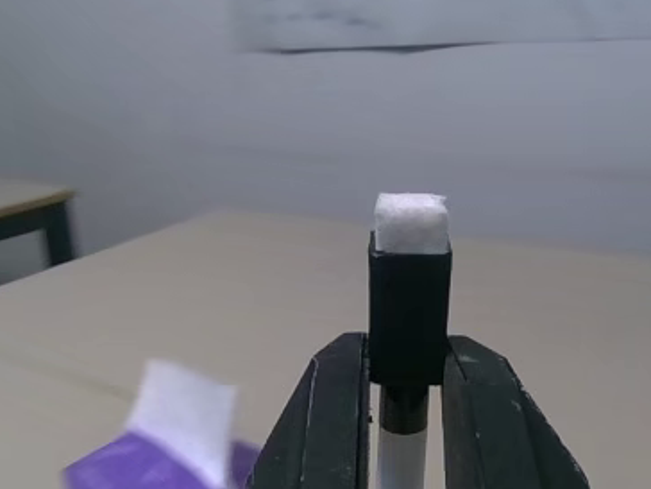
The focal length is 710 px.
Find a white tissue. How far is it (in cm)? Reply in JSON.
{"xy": [185, 411], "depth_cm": 40.2}
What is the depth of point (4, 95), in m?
2.069
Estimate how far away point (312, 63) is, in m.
1.513
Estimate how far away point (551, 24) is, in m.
1.238
